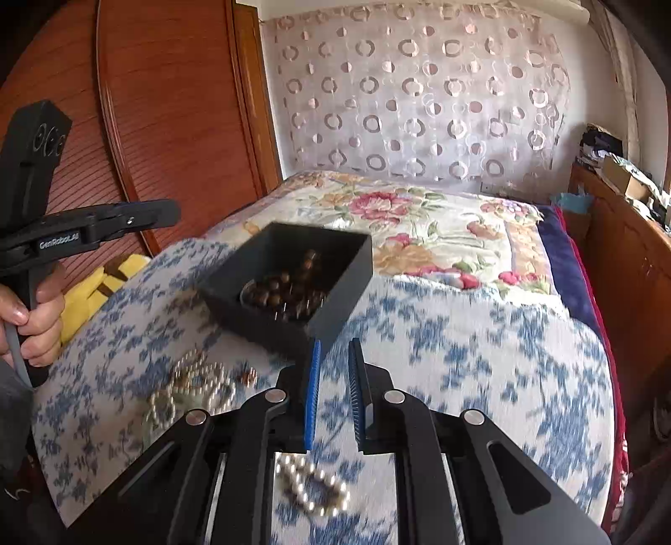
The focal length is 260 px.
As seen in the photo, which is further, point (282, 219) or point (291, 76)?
point (291, 76)

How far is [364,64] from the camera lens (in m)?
1.37

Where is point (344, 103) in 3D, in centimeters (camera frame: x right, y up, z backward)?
(7.9, 138.3, -164.4)

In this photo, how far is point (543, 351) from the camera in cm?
17.7

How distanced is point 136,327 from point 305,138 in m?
2.14

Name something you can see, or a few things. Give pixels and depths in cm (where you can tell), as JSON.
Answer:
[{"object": "black open box", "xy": [340, 284], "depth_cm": 20.2}, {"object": "pearl strand", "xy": [314, 486]}, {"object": "blue-and-white floral cloth", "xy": [482, 347], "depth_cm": 19.6}, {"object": "wooden panel wall", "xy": [168, 105], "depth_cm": 66.6}, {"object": "flowered quilt", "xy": [441, 226], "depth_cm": 91.2}]

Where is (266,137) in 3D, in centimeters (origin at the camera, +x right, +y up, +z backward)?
(-58.6, 125.8, -192.8)

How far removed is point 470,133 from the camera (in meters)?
1.43

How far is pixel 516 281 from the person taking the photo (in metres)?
0.63

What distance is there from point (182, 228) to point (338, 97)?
1.54 metres

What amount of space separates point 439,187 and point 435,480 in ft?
6.81

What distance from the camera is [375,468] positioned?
13.8cm

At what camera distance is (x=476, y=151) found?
58.77 inches

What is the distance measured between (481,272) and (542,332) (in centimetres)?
53.8

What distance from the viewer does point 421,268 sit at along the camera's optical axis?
70.8 centimetres

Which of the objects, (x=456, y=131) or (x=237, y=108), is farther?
(x=456, y=131)

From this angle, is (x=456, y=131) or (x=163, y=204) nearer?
(x=163, y=204)

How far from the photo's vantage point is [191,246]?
0.41 m
